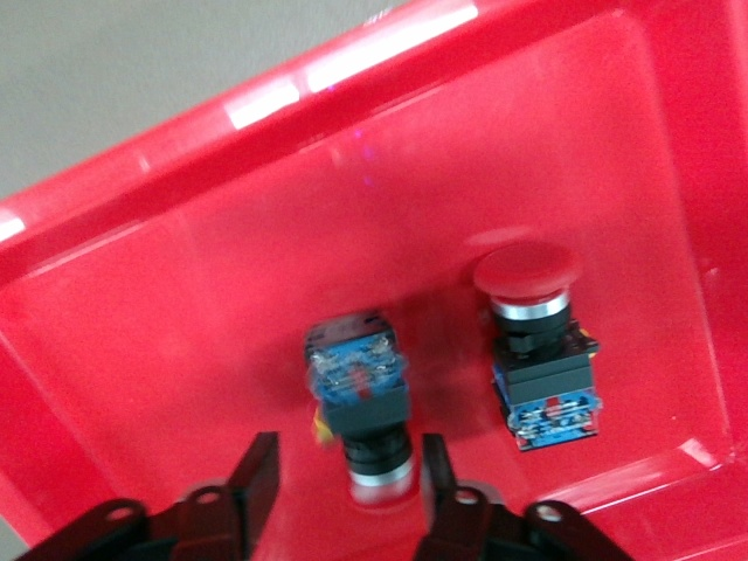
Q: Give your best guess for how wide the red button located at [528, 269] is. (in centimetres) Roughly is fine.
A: 4 centimetres.
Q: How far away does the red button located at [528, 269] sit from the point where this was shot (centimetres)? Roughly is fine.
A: 17 centimetres.
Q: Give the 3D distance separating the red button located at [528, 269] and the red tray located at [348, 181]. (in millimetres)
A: 76 millimetres.
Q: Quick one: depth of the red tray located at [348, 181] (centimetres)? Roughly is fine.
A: 17 centimetres.
